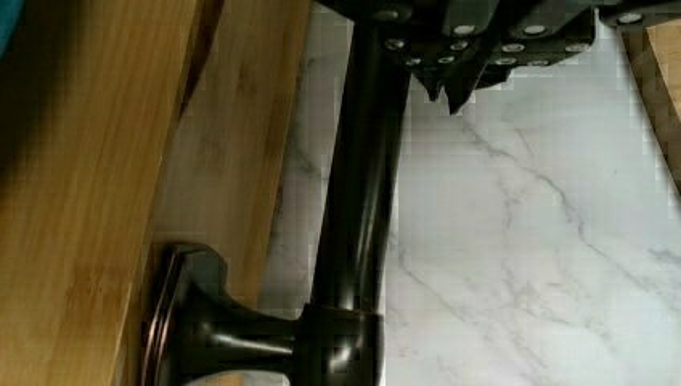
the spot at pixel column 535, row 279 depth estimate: 9.0 inches.
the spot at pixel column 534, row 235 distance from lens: 9.2 inches.
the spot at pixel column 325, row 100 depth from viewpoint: 10.0 inches.
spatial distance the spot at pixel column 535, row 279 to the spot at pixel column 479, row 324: 1.3 inches.
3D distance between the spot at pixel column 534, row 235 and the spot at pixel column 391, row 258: 2.7 inches.
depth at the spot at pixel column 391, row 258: 9.2 inches.
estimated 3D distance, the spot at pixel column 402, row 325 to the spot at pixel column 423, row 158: 3.2 inches.
